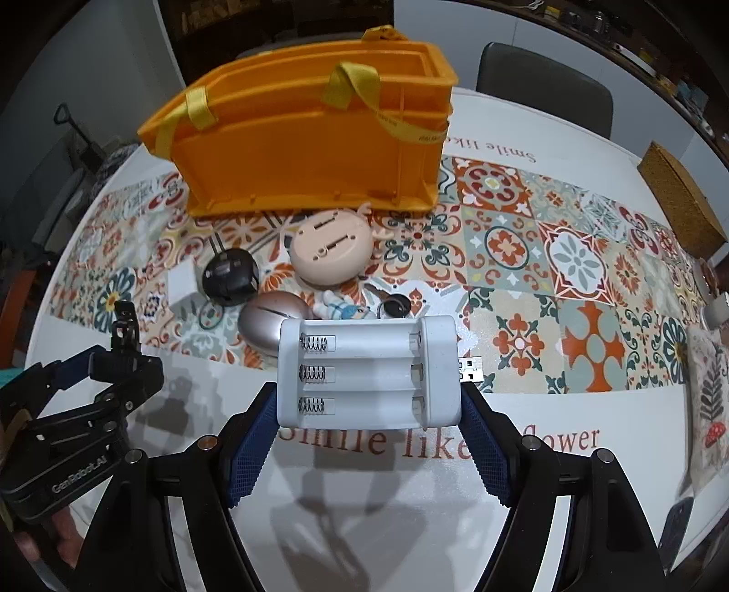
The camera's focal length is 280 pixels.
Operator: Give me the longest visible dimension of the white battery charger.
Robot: ~2.8 inches.
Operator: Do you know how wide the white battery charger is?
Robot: ~1.8 inches.
